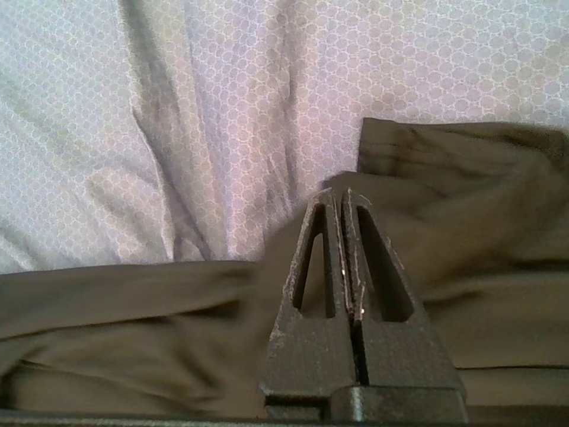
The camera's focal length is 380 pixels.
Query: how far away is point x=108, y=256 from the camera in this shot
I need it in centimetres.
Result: 29.5 centimetres.
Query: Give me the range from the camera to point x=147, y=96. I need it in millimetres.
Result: 274 millimetres.
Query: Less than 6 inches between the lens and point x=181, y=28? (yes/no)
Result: No.
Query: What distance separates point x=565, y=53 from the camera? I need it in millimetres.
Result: 202 millimetres.
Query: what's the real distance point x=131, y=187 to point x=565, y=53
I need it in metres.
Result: 0.289 metres.
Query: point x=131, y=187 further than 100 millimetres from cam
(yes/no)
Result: Yes.
